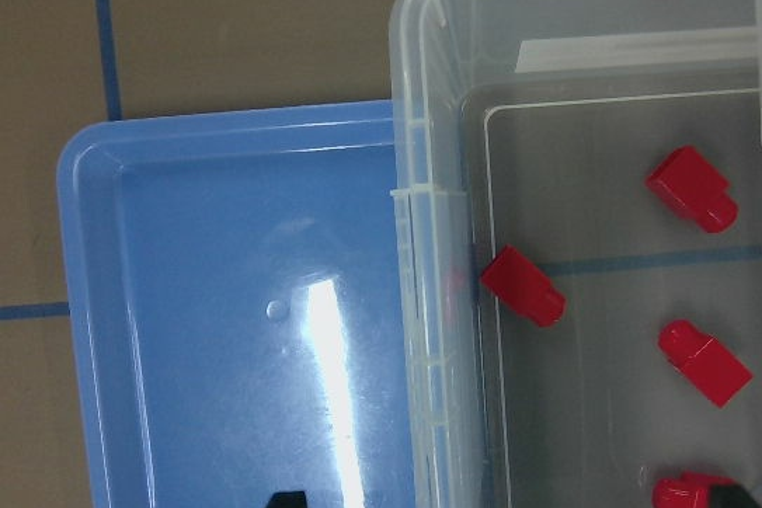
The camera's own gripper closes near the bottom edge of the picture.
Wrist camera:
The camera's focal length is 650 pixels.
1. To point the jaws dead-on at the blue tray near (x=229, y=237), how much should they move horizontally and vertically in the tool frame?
17.3 centimetres to the left and 4.4 centimetres up.
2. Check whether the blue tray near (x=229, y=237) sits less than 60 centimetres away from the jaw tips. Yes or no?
Yes.
